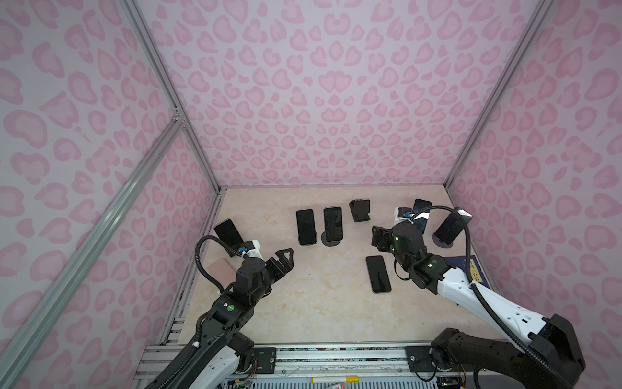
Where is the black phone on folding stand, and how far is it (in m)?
(376, 270), 0.936 m
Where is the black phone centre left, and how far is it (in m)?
(306, 227), 0.968 m
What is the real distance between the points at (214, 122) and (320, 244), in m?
0.661
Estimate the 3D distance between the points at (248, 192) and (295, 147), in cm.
33.7
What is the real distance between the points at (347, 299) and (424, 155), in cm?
74.4
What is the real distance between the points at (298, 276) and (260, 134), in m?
0.610
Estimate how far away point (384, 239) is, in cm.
72.1
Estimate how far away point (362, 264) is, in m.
0.963
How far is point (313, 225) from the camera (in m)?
0.973
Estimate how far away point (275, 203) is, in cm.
116.1
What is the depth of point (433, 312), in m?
0.849
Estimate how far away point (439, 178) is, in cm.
125.3
